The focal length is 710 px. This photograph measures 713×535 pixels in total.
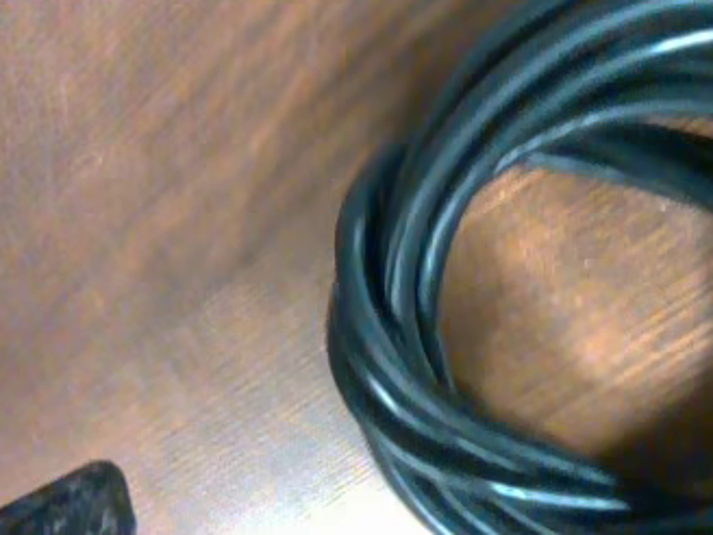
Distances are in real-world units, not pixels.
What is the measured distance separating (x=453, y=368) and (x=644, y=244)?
47mm

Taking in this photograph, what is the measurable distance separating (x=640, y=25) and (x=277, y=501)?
127mm

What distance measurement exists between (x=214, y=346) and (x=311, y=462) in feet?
0.110

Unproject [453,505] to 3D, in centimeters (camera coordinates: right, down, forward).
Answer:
(1.9, 4.6, 13.6)

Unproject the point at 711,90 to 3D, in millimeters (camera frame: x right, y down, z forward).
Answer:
(58, -29, 108)

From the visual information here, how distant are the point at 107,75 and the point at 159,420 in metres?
0.075

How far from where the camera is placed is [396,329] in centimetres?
12.8

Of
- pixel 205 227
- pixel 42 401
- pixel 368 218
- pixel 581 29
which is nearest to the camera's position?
pixel 581 29

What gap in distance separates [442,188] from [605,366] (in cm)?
5.5

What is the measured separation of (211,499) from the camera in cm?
17.1

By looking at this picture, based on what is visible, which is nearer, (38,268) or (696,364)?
(696,364)

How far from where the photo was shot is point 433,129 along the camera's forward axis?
11.9 centimetres

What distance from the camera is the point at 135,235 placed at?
0.158 meters

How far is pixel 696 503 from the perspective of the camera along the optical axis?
12.8 centimetres

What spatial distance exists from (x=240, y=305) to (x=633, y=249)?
83 millimetres

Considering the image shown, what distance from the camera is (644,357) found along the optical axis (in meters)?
0.139

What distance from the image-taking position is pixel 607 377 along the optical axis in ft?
0.466

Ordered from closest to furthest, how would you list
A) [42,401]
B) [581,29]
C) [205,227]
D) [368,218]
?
1. [581,29]
2. [368,218]
3. [205,227]
4. [42,401]

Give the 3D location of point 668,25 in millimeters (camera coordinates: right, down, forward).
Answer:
(49, -39, 105)

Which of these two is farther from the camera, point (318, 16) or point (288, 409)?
point (288, 409)

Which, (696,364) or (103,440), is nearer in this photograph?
(696,364)

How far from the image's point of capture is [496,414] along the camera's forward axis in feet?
0.491

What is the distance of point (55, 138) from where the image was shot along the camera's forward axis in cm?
15.7
